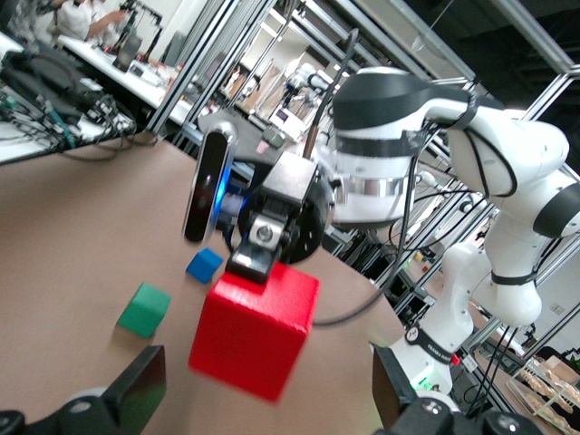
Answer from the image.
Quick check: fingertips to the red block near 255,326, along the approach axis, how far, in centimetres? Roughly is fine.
9 centimetres
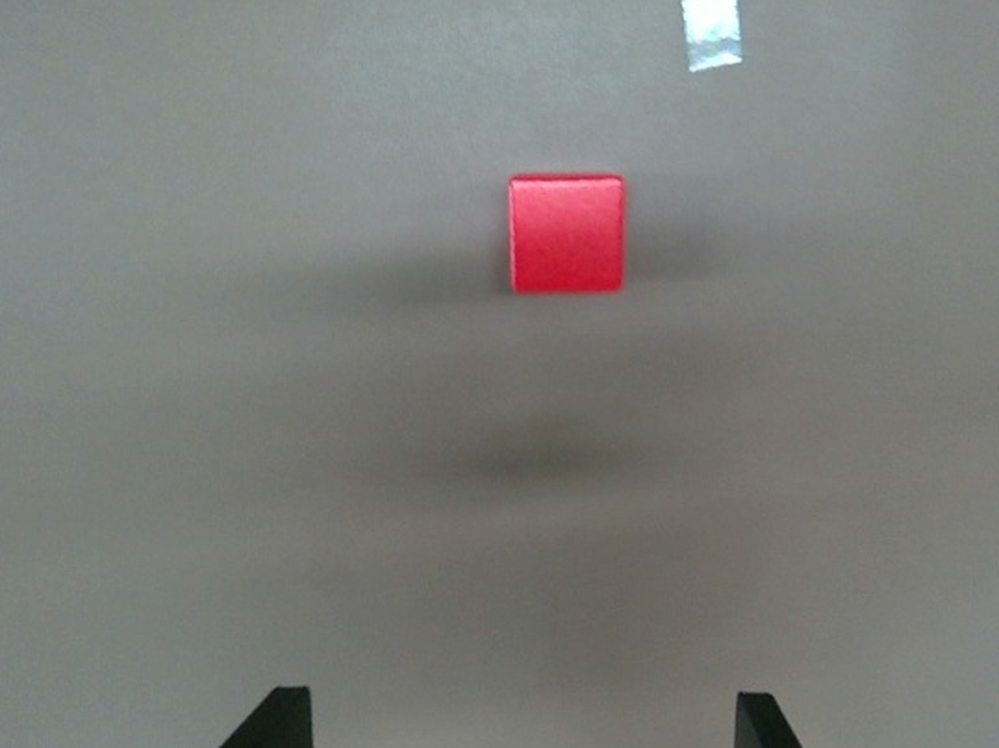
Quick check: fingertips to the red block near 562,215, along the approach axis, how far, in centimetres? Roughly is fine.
15 centimetres
